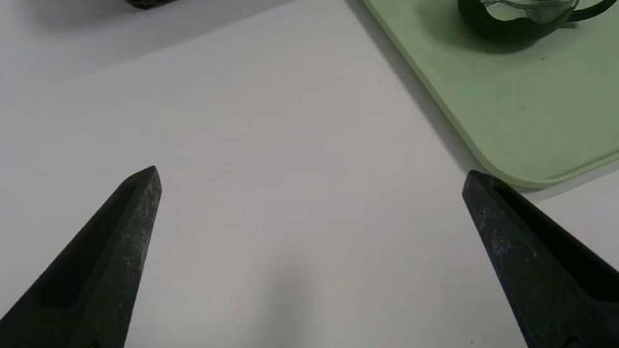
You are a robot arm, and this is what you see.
From where this photo was taken, how far away is the spot at (240, 117) in inches? Roughly is fine. Reply in plain English.
About 11in from the camera.
Judging by depth only, is the spot at (322, 217) nearer to the viewer than the spot at (177, 69)? Reply YES or NO.
YES
camera to the spot at (14, 196) distance pls
[inches] Roughly is fine. Reply in plain English.
About 10in.
